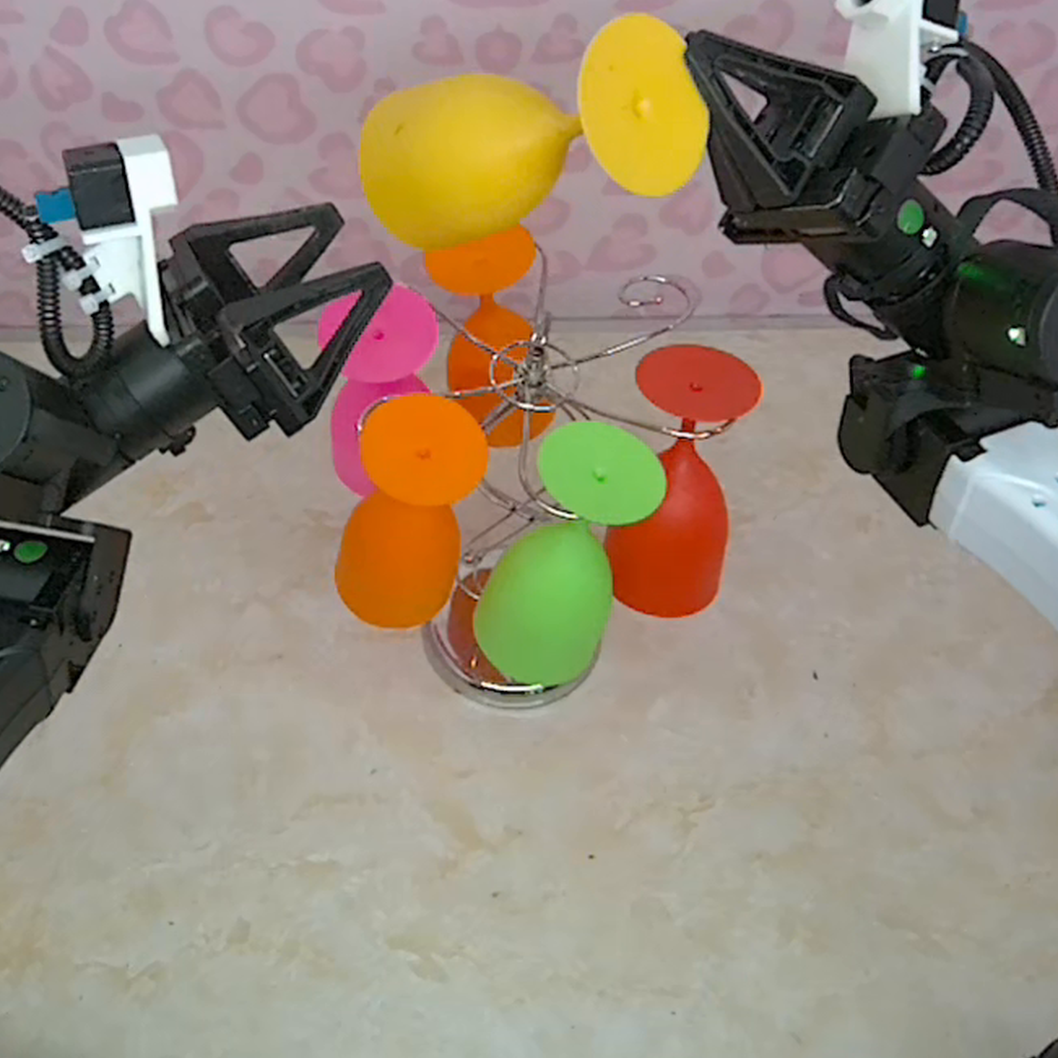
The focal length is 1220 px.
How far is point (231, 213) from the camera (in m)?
1.155
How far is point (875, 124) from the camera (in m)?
0.539
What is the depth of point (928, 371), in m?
0.590
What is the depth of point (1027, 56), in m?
1.037
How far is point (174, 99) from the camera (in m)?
1.065
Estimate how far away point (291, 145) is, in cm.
109.9
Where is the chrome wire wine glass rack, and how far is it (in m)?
(525, 384), 0.760 m
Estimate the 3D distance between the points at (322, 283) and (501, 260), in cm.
27.7
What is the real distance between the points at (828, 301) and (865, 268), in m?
0.023
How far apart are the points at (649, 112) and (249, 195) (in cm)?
68.8
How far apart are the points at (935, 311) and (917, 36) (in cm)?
12.4
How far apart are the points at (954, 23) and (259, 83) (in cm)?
63.6
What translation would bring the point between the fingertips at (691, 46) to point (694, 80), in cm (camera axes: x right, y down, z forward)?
0.2, 1.4, 0.2
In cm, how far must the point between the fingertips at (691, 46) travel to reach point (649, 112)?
3.8
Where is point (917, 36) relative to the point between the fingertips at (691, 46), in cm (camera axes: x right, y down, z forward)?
10.7, -1.2, 2.5
